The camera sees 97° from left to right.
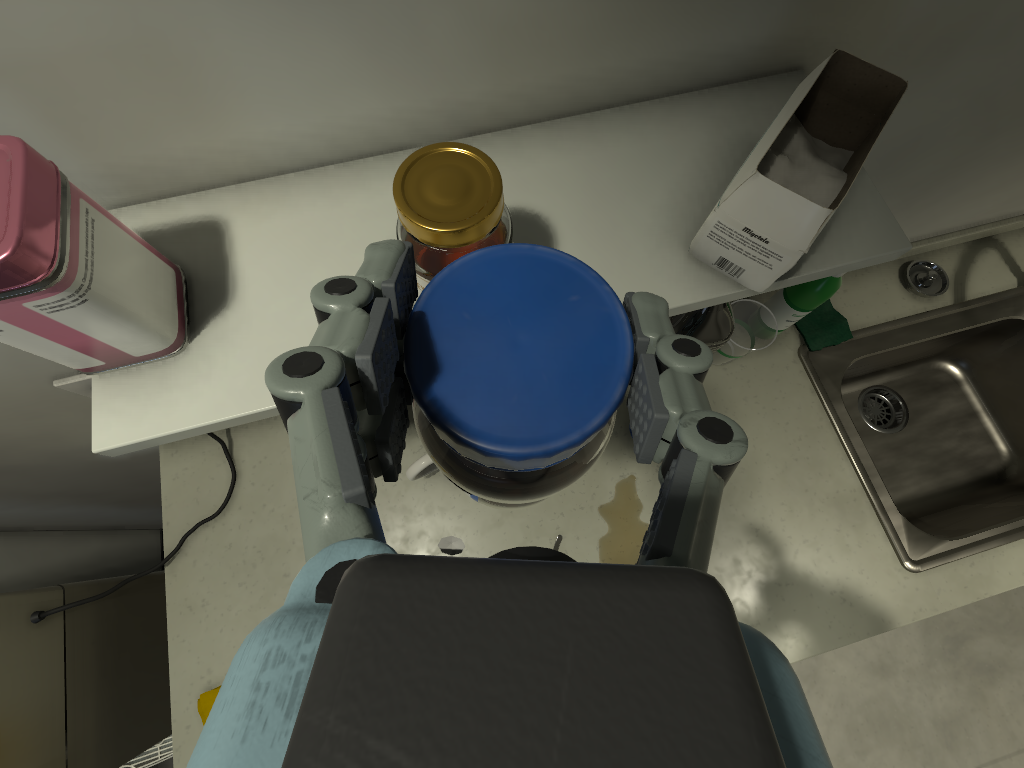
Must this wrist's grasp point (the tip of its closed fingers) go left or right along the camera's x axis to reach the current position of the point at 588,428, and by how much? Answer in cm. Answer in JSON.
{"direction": "right", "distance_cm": 1.7}

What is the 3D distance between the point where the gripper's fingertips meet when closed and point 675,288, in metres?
0.226

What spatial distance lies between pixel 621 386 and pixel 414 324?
0.059 m

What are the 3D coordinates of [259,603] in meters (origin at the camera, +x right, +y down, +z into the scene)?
(-0.400, 0.347, 0.714)

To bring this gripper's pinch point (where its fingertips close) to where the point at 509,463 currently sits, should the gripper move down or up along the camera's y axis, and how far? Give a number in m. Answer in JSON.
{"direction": "down", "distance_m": 0.042}

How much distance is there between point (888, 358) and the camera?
36.44 inches

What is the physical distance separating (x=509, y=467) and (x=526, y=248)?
0.064 metres

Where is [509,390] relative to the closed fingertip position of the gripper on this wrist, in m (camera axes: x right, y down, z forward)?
(-0.003, 0.022, -0.025)

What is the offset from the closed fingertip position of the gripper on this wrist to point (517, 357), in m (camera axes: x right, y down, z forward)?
(-0.001, 0.013, -0.022)

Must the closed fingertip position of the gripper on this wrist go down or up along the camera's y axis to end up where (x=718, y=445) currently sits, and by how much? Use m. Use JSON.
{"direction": "down", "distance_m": 0.033}

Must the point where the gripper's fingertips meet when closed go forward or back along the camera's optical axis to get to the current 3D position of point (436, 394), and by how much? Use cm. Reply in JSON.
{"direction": "back", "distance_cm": 2.6}

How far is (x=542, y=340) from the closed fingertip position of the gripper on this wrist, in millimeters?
23

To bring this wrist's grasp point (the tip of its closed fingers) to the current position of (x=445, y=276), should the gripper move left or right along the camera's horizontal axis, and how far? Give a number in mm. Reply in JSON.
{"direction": "left", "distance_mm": 21}

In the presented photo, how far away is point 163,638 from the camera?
81.3 centimetres

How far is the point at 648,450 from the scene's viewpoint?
11.1 cm

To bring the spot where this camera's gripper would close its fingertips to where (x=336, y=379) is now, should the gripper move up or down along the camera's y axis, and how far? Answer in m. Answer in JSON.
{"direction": "down", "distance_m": 0.019}

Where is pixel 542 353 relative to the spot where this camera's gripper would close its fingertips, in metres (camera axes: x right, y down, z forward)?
(0.006, 0.012, -0.022)

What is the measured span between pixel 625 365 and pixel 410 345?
5.8cm

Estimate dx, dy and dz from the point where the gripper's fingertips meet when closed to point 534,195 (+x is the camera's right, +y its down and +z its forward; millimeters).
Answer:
(15, -128, 209)

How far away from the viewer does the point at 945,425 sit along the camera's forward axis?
1.004m
